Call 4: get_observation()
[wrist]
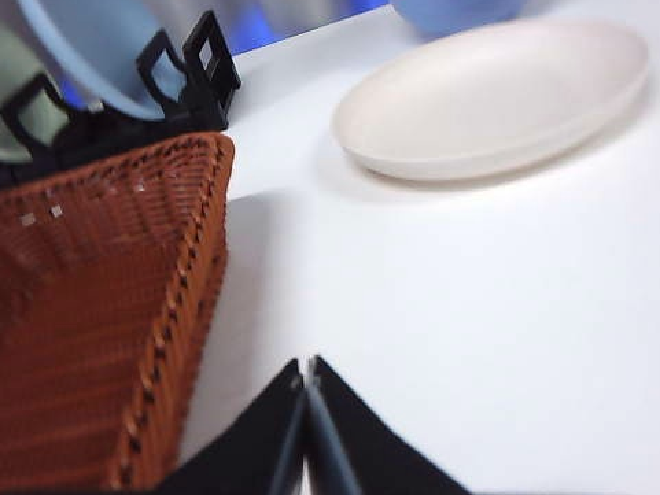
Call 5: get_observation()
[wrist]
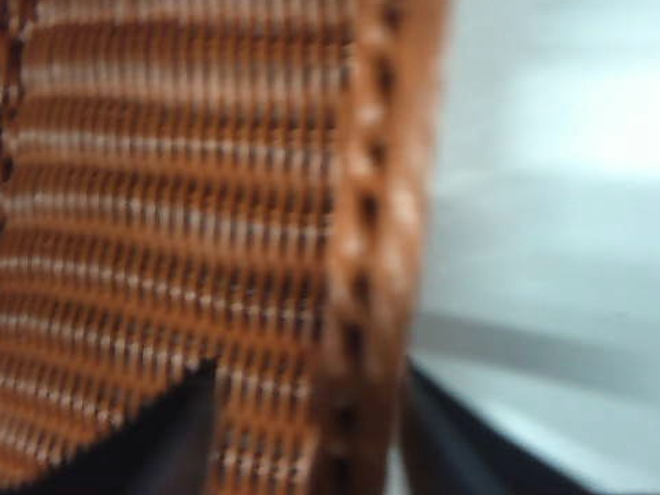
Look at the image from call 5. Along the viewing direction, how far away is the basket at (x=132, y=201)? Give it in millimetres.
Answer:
around 200 mm
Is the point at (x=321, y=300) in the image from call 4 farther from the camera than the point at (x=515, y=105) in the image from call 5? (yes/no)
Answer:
yes
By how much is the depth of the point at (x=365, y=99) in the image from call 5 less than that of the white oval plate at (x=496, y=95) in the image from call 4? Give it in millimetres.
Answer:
336 mm
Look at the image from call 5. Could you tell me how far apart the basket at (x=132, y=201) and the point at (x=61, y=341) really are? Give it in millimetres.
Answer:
around 55 mm
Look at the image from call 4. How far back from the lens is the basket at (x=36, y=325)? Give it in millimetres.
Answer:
around 386 mm
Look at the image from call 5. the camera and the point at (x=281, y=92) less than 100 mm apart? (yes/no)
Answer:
no
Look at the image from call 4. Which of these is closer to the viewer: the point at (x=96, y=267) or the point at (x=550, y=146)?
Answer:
the point at (x=550, y=146)
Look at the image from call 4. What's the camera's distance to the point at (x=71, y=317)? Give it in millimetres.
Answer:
around 381 mm
